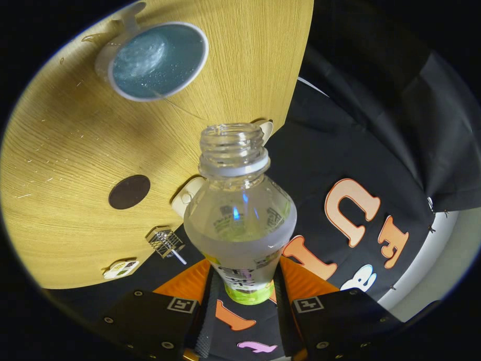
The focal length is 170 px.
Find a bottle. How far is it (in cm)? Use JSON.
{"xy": [241, 210], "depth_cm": 7.5}
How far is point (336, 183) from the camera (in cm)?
73.3
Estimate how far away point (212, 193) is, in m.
0.08
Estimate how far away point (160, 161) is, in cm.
29.8
